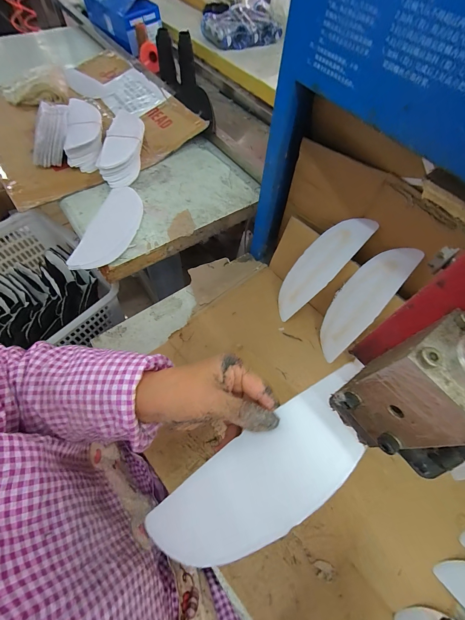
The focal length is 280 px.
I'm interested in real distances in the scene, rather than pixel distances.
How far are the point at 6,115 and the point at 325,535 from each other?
3.927ft

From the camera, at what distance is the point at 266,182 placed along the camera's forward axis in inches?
18.25

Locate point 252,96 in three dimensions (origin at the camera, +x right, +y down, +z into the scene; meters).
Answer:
(0.058, -0.616, 0.798)

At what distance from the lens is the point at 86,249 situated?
0.516 meters

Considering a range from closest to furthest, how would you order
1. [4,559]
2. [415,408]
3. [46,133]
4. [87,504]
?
[415,408] → [4,559] → [87,504] → [46,133]

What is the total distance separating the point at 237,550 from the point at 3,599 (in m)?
0.147

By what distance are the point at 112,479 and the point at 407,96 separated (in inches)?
20.53

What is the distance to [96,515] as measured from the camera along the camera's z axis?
0.280m

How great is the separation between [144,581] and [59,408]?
190mm

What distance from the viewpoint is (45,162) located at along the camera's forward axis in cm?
62.0

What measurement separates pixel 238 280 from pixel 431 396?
1.589 ft

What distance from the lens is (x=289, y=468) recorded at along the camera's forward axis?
0.219m

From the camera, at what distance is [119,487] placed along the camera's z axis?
35.2 centimetres

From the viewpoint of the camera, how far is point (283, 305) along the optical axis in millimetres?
521

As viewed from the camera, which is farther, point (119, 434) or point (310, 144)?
point (310, 144)

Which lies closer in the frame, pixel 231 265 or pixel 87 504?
pixel 87 504

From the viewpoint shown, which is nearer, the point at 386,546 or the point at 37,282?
the point at 386,546

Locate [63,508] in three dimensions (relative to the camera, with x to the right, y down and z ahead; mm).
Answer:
(-151, 177, 245)

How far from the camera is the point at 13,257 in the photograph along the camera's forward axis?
32.25 inches

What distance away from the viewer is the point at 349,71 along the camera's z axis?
272 mm

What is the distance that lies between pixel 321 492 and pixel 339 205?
0.390m

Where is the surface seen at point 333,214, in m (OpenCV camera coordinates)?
(0.163, -0.155, 0.446)

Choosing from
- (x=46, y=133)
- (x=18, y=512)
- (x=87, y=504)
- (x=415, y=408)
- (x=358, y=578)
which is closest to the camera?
(x=415, y=408)
